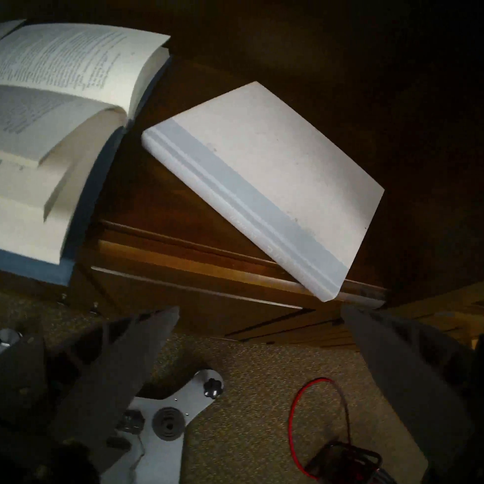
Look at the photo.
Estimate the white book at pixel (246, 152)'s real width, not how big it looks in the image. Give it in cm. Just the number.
23.5
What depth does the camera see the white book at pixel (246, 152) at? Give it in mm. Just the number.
251
